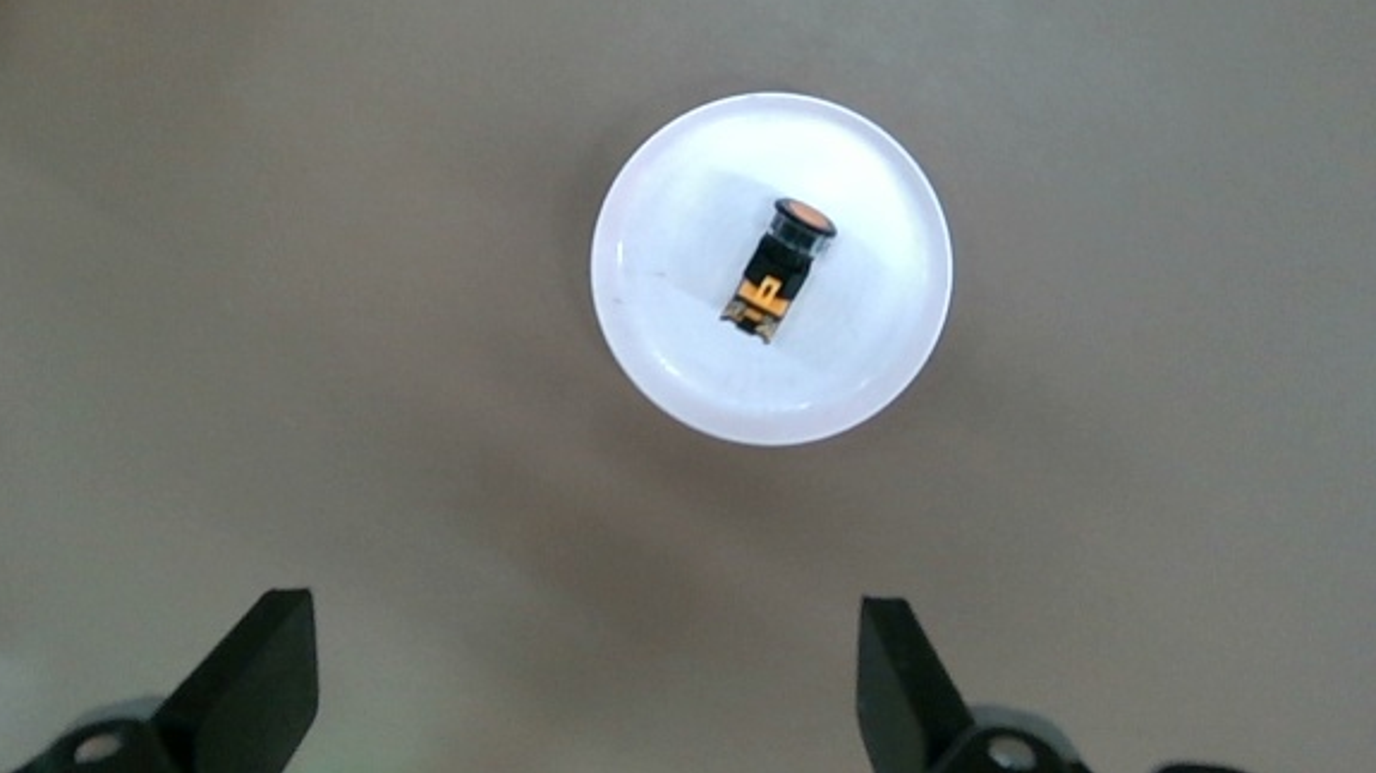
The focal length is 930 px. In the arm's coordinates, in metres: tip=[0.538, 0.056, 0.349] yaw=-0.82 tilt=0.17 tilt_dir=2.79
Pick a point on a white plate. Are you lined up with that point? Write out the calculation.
White plate: at (685, 216)
Going straight down, the gripper lands at: (729, 268)
Gap right in the picture ~ -0.023 m
Gap up in the picture ~ 0.028 m
Picture right, in the arm's axes = (cos(yaw), sin(yaw)) = (cos(-0.82), sin(-0.82)) = (0.682, -0.731)
Picture up, in the arm's axes = (-sin(yaw), cos(yaw)) = (0.731, 0.682)
Move = gap right * picture right + gap up * picture up = -0.023 * (0.682, -0.731) + 0.028 * (0.731, 0.682) = (0.005, 0.036) m
New position = tip + move = (0.538, 0.056) + (0.005, 0.036) = (0.543, 0.092) m
Length of the move = sqrt(0.005**2 + 0.036**2) = 0.036 m
Lined up (within 0.02 m)? 0.036 >= 0.02, so no
